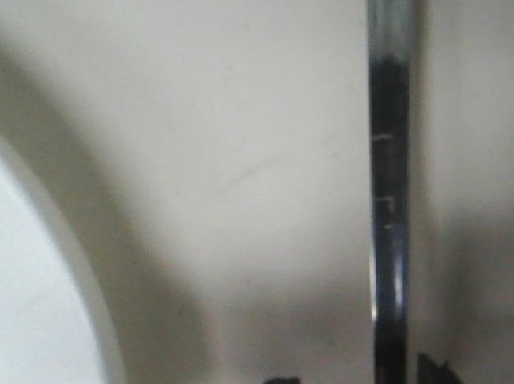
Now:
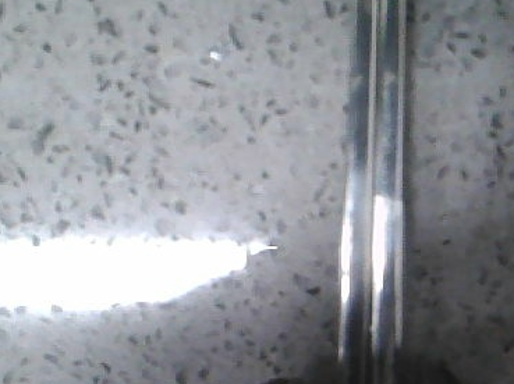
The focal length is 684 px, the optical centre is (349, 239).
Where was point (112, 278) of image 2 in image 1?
out of view
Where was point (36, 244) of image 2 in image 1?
out of view
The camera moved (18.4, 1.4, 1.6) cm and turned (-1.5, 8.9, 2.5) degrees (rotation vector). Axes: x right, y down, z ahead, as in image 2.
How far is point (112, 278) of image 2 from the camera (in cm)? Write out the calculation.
In image 1: out of view, so can't triangulate
Depth ≈ 12.2 cm
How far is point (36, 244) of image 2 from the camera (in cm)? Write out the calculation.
In image 1: out of view, so can't triangulate
Depth ≈ 12.1 cm
